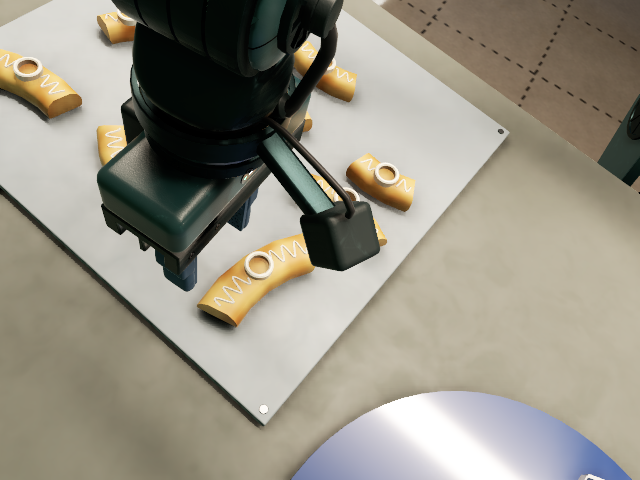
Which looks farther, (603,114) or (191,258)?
(603,114)

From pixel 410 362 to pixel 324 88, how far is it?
0.886ft

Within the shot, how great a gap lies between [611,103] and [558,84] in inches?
7.95

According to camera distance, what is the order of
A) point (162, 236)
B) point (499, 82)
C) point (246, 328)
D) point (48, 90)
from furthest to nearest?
point (499, 82), point (48, 90), point (246, 328), point (162, 236)

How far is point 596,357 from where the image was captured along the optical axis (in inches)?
18.62

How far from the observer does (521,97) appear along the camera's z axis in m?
1.868

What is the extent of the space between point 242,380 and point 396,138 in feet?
0.891

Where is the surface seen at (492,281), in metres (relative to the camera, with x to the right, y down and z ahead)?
(0.152, 0.037, 0.487)

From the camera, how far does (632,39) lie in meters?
2.144

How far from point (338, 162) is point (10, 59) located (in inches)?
11.37

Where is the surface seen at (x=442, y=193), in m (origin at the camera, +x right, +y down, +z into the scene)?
(0.113, -0.043, 0.511)

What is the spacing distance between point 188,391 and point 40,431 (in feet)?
0.318

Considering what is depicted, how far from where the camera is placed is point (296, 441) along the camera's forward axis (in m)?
0.393

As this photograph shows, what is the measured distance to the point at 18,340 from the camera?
1.269 feet

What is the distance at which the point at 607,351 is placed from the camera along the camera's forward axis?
1.568ft

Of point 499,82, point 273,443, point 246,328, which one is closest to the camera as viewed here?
point 273,443

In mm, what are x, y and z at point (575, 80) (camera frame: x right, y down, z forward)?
(910, -568, 1965)

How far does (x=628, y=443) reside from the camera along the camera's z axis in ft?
1.453

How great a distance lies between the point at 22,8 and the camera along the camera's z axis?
52.2cm

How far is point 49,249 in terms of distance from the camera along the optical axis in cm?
42.1

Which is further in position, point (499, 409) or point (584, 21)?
point (584, 21)

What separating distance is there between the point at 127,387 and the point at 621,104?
2.061 meters
